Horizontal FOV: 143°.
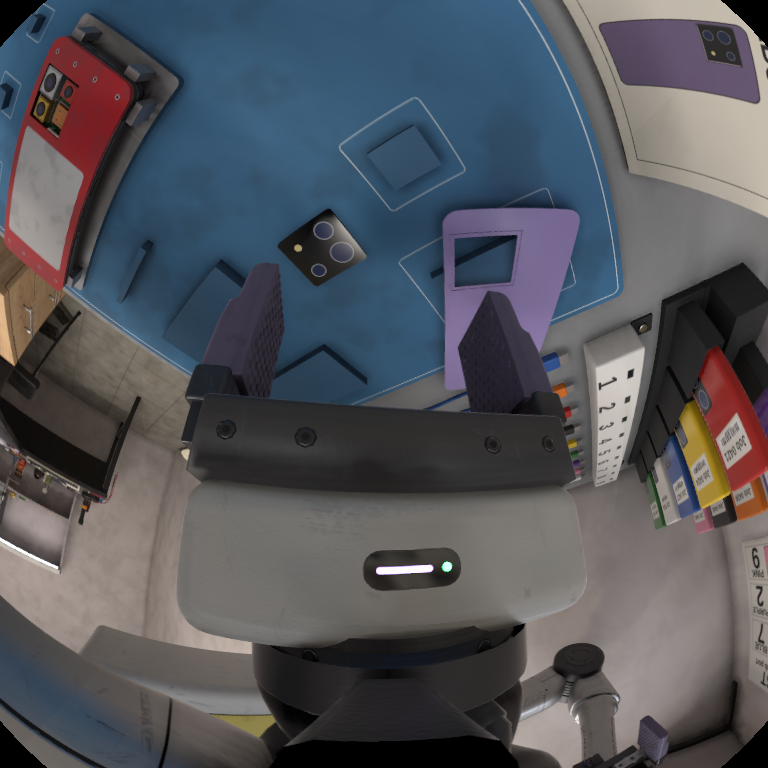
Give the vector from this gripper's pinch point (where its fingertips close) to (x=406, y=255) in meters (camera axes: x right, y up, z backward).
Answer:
(0.014, 0.039, -0.032)

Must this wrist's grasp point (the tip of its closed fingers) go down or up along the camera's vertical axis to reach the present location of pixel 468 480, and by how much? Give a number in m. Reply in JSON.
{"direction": "down", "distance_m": 0.053}

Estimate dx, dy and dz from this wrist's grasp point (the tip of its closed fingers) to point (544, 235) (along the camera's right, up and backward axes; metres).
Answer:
(0.085, 0.046, -0.006)

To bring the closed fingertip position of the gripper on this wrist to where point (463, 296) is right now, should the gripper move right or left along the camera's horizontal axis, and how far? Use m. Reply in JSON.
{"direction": "right", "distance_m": 0.048}

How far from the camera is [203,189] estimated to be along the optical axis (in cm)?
11.8

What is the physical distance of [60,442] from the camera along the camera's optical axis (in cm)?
143.2

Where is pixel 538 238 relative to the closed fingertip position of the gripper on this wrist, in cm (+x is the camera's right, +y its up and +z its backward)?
(8.2, 4.4, -0.7)

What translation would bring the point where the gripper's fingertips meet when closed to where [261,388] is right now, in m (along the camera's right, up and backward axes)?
(-0.041, -0.034, 0.027)

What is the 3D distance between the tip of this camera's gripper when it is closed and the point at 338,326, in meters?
0.08

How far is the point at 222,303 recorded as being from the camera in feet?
0.56

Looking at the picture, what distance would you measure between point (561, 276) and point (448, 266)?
2.84 inches

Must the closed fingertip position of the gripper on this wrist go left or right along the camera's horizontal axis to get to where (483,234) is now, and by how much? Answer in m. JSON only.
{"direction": "right", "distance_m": 0.051}

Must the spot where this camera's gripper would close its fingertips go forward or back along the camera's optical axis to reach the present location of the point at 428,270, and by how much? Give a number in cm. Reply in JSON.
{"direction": "forward", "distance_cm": 4.0}

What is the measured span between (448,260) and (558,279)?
7.2cm

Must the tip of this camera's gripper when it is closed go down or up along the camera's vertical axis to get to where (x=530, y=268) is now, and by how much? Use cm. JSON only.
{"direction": "up", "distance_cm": 3.3}

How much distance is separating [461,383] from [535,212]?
0.501 ft

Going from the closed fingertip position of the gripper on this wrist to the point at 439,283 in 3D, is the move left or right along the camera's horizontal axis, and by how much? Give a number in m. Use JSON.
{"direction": "right", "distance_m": 0.033}

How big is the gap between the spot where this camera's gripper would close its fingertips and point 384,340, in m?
0.09

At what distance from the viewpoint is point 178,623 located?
1186 mm

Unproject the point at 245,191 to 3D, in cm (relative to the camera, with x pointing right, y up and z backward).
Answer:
(-7.0, 9.7, -12.4)
